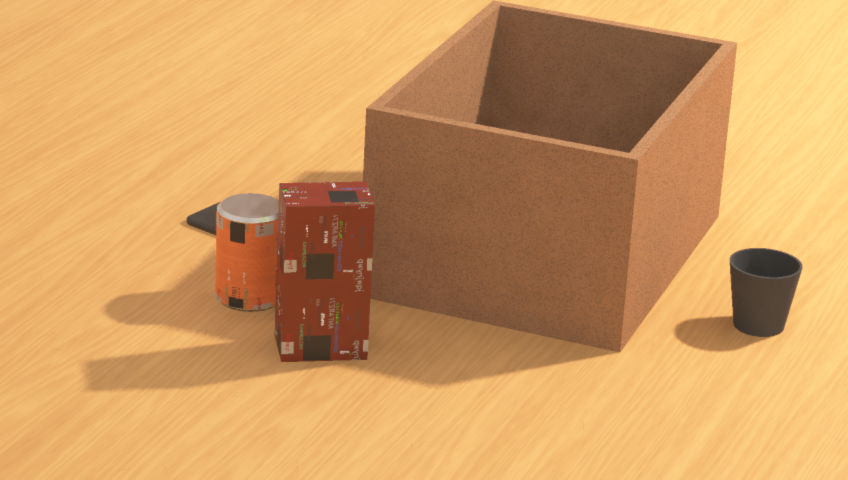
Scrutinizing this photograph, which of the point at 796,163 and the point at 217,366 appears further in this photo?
the point at 796,163

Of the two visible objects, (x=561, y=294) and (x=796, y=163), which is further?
(x=796, y=163)

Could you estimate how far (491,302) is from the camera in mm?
2714

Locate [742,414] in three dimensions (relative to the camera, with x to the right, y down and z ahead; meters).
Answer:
(0.322, 0.176, 2.567)

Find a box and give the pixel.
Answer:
(324, 271)

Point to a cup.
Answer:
(762, 289)

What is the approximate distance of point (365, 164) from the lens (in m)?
2.707

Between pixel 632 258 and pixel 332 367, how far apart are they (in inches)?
13.11

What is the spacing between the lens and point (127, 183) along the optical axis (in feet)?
9.915

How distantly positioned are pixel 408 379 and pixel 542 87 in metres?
0.562

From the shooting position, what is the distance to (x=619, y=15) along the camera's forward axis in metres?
3.675

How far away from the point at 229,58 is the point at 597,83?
25.05 inches

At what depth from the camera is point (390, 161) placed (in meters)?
2.695

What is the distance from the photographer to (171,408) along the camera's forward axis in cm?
251.5

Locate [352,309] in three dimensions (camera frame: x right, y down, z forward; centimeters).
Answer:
(-7.3, 7.1, 260.6)

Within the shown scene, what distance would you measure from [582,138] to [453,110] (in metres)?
0.195

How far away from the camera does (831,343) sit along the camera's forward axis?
8.944 feet

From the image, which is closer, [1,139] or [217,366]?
[217,366]

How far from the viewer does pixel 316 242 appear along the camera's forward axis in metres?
2.568
